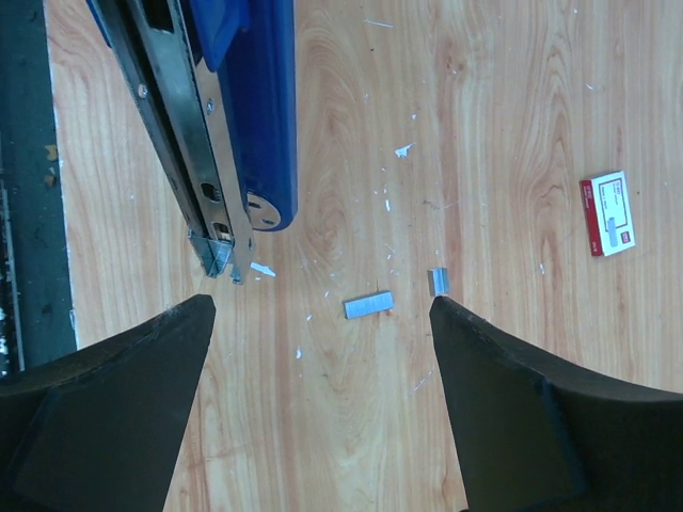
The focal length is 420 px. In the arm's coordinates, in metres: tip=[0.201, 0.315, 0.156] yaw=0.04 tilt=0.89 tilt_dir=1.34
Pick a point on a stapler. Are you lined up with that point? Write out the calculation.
Stapler: at (207, 64)
Going straight down, the gripper lands at: (263, 278)
Gap right in the image ≈ -0.040 m
Gap up in the image ≈ 0.062 m
Image right, in the arm's axes = (cos(yaw), sin(yaw)) = (cos(0.04), sin(0.04)) = (0.999, 0.040)
Image up, in the arm's axes = (-sin(yaw), cos(yaw)) = (-0.040, 0.999)
Move = gap right × image right + gap up × image up = -0.040 × (0.999, 0.040) + 0.062 × (-0.040, 0.999) = (-0.042, 0.060) m
Goal = tip + move = (0.201, 0.315) + (-0.042, 0.060) = (0.159, 0.375) m
Length of the move = √((-0.042)² + 0.060²) = 0.073 m
Lined up (within 0.02 m)? 0.073 ≥ 0.02, so no
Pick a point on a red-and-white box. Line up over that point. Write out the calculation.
Red-and-white box: at (605, 192)
Going straight down, the gripper lands at: (263, 278)
Gap right in the image ≈ 0.290 m
Gap up in the image ≈ 0.070 m
Image right, in the arm's axes = (cos(yaw), sin(yaw)) = (cos(0.04), sin(0.04)) = (0.999, 0.040)
Image up, in the arm's axes = (-sin(yaw), cos(yaw)) = (-0.040, 0.999)
Move = gap right × image right + gap up × image up = 0.290 × (0.999, 0.040) + 0.070 × (-0.040, 0.999) = (0.287, 0.082) m
Goal = tip + move = (0.201, 0.315) + (0.287, 0.082) = (0.488, 0.397) m
Length of the move = √(0.287² + 0.082²) = 0.298 m
Lined up before moving (within 0.02 m)? 0.298 ≥ 0.02, so no
